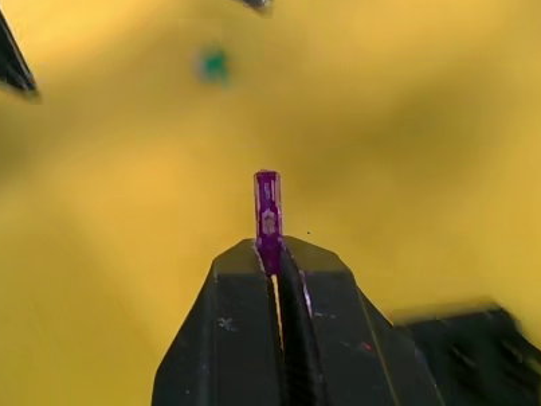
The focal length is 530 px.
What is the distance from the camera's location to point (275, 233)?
0.095m

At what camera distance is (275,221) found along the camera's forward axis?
97mm

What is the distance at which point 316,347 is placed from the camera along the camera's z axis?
0.065 m

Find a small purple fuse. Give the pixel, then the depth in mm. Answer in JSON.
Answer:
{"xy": [267, 210], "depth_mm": 99}

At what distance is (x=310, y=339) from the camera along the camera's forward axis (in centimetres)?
6.6

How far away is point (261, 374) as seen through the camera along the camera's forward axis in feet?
0.200

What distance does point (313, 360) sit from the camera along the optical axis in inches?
2.52

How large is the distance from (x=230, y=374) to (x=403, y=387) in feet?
0.067

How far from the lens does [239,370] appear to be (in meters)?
0.061

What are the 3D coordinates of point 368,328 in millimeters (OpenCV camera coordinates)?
(12, 16, 68)

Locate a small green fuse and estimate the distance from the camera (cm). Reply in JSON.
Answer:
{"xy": [215, 63], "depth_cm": 29.3}

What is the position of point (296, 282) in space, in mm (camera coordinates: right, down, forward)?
(3, 12, 77)

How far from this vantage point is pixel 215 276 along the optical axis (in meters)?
0.075
